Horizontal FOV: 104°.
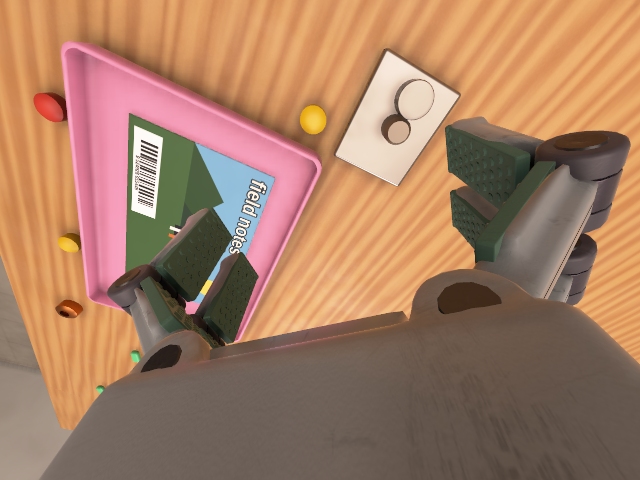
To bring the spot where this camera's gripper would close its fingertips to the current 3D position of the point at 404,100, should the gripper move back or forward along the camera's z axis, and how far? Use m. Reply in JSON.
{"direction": "forward", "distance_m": 0.109}

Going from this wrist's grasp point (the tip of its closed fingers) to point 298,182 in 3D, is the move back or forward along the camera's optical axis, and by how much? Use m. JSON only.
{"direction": "forward", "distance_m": 0.185}

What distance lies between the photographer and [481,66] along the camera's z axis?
0.803ft

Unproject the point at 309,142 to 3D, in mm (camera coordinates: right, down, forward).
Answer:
(-12, -113, 291)

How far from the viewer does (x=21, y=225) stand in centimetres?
37.2

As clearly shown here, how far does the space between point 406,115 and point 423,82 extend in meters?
0.029

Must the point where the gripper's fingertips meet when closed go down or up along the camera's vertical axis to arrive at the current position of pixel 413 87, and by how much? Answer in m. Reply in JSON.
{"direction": "up", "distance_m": 0.128}

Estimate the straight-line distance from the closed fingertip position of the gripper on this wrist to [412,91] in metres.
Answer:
0.182

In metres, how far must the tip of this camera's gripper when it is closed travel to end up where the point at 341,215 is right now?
0.217

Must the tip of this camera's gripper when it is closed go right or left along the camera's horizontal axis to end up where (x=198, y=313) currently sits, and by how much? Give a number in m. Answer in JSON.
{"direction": "left", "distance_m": 0.061}

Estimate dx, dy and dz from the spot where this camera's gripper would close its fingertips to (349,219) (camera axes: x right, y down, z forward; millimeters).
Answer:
(34, -16, 218)

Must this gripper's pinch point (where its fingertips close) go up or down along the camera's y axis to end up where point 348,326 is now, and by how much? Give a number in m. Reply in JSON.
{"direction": "down", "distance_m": 0.028}

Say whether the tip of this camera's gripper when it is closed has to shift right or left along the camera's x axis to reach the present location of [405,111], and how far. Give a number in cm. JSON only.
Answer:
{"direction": "right", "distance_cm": 7.6}

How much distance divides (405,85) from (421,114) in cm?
3.1

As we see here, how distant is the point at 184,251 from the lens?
10.1cm

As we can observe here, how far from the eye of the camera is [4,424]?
71.76 inches

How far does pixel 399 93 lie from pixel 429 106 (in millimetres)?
32

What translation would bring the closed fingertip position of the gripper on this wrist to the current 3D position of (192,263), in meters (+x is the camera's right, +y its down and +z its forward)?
(-0.060, 0.022, -0.024)

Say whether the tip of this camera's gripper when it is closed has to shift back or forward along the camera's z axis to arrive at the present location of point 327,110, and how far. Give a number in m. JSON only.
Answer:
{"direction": "forward", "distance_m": 0.143}

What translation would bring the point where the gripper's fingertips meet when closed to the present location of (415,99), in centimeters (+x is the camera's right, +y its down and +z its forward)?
(8.3, -12.0, 10.8)
